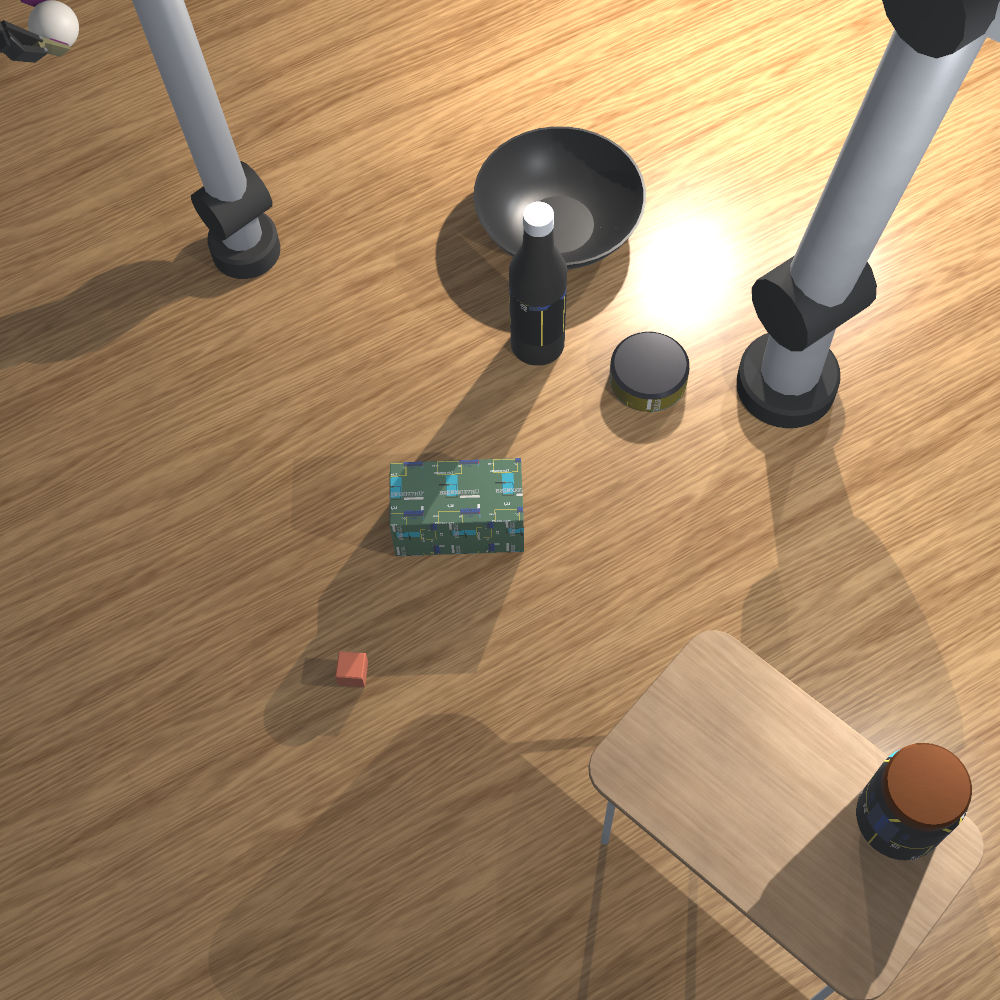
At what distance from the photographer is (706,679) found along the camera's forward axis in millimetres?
1238

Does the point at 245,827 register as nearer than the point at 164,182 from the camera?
Yes

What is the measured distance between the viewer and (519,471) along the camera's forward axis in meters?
1.488

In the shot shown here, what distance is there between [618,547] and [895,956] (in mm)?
528

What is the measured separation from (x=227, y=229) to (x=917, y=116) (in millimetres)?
769

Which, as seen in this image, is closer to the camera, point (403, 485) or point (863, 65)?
point (403, 485)

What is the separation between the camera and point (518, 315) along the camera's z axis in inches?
61.26

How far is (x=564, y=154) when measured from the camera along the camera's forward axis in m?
1.721

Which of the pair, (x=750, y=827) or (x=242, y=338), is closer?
(x=750, y=827)

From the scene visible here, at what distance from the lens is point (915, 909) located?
3.779 ft

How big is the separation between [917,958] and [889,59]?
786mm

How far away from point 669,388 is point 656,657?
0.293 m

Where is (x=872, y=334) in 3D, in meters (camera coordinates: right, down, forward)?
(0.412, -0.183, 1.640)

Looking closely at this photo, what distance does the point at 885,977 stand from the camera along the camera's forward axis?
1130mm

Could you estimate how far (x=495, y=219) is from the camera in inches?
66.57

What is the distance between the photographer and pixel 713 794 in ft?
3.921

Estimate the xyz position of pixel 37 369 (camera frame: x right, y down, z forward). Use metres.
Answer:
(-0.512, -0.144, 1.641)
